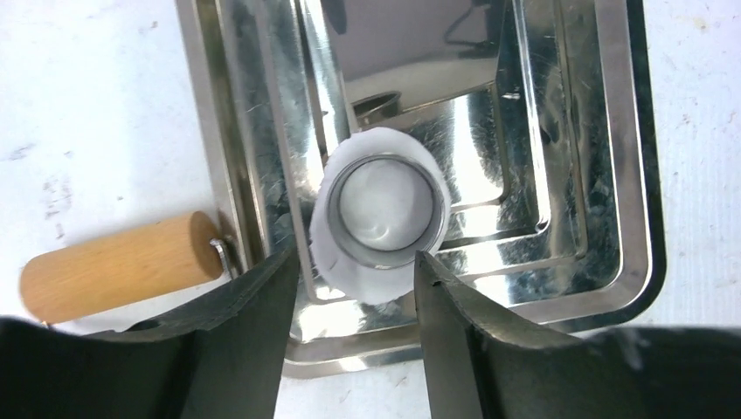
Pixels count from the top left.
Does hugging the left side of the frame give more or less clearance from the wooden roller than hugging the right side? Less
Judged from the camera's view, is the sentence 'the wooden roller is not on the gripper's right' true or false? True
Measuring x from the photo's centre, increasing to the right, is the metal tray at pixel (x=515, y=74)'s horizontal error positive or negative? Positive
